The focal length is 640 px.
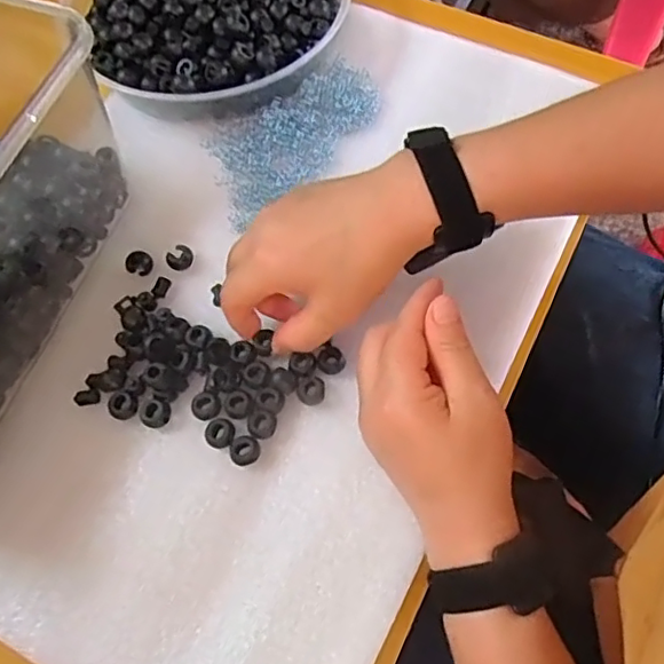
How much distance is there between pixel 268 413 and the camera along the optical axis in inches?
15.67

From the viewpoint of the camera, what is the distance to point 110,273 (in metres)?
0.454

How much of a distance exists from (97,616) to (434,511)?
0.644ft

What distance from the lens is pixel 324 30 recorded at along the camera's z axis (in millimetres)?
489

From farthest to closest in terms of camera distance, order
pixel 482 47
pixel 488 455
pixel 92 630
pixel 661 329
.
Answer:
pixel 482 47, pixel 661 329, pixel 92 630, pixel 488 455

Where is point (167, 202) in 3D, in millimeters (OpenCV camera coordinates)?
(-119, -95, 479)

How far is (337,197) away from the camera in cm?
35.7

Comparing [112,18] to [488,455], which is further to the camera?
[112,18]

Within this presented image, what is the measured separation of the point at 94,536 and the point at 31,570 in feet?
0.124

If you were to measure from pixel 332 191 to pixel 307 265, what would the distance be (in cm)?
4.4

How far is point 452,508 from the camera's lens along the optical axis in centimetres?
32.7

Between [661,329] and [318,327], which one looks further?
[661,329]

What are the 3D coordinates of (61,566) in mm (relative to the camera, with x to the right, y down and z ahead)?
(-154, 134, 386)

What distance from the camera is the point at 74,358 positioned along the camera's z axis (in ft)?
1.440

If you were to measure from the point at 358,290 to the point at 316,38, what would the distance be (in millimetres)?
236

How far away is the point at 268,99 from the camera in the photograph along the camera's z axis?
496 mm

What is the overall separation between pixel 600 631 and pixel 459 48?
42.8 cm

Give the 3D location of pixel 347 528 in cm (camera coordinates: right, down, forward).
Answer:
(0.9, 11.4, 37.7)

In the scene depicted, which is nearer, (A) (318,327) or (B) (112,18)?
(A) (318,327)

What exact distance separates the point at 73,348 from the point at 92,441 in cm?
6.6

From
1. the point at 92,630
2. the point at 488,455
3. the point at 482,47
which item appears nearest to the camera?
the point at 488,455

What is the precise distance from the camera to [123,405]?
16.25 inches

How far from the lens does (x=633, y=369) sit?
45.8cm
